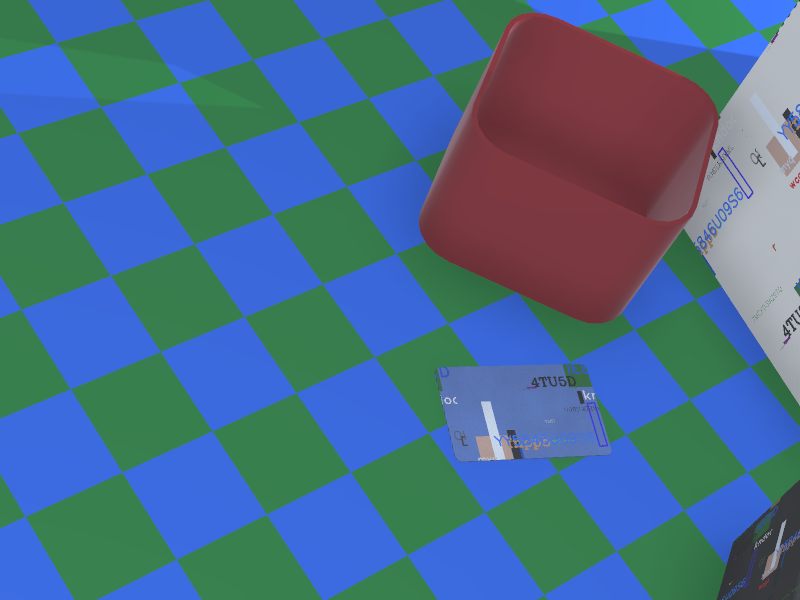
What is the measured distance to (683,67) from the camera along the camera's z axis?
964 mm

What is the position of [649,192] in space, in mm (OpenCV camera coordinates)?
(143, -62, 877)

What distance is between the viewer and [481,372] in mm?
784

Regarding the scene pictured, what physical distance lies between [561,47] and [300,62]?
0.492ft

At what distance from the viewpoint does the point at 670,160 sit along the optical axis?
0.854 meters

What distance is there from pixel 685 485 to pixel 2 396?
342mm

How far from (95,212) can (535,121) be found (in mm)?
260

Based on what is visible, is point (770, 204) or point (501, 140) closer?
point (770, 204)

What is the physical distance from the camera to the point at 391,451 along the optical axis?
2.435 ft

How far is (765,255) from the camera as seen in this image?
0.830 metres

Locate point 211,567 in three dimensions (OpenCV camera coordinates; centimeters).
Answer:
(-8.4, 11.9, 68.1)

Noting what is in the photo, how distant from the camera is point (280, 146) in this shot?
2.725 ft

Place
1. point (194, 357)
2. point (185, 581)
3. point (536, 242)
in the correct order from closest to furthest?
point (185, 581)
point (194, 357)
point (536, 242)

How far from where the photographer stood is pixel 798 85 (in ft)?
2.558

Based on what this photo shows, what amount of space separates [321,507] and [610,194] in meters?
0.277

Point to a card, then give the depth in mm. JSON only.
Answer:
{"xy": [521, 412], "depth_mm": 777}

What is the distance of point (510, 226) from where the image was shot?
785mm

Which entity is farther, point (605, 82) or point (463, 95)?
point (463, 95)
